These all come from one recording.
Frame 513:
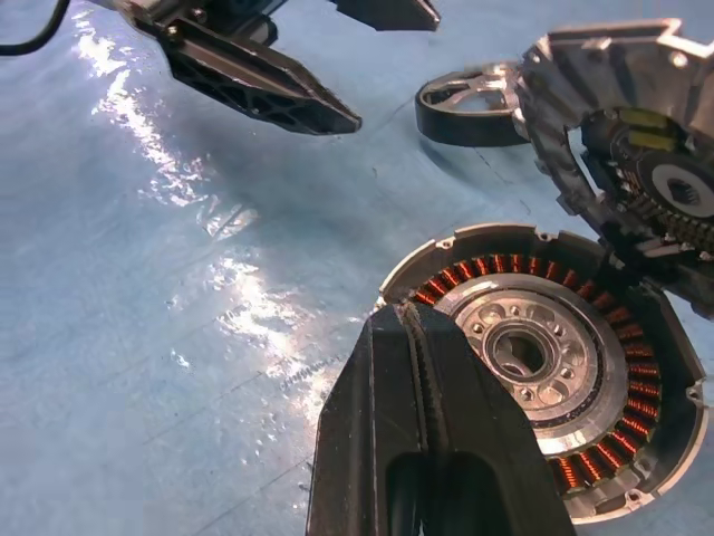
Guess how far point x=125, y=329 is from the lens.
7 inches
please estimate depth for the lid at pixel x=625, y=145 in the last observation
4 inches
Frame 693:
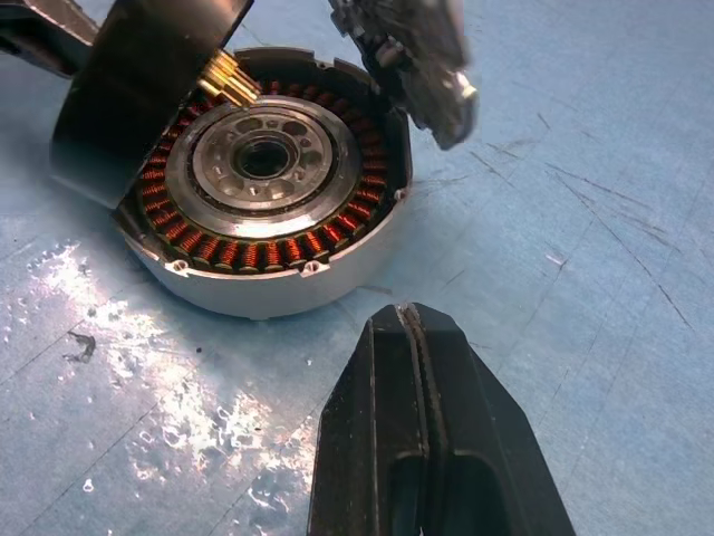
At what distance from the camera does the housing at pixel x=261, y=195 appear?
5 inches
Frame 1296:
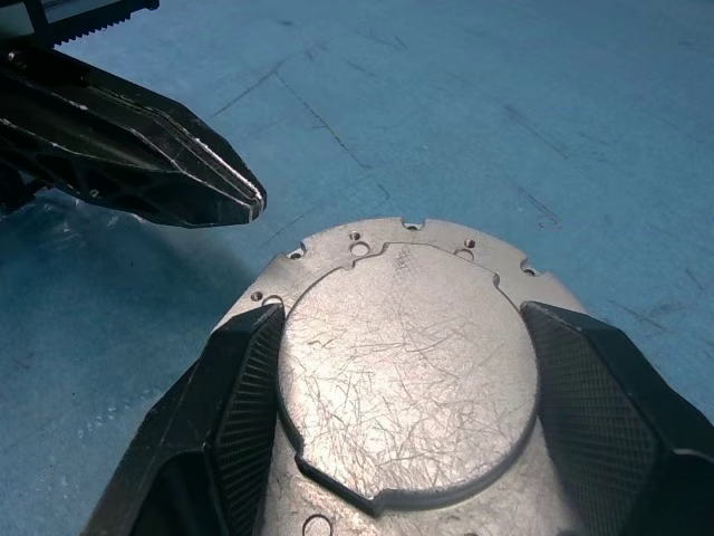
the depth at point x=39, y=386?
5 inches
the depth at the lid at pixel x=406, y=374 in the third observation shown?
4 inches
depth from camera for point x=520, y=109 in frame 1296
9 inches
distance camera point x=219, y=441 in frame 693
5 inches
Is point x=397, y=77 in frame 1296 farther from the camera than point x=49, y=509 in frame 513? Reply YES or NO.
YES
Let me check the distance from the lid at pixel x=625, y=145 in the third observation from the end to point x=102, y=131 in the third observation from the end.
11 inches
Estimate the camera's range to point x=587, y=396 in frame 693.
6 inches
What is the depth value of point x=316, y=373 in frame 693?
5 inches
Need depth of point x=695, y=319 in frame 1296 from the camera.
6 inches
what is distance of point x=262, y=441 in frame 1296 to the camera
3 inches
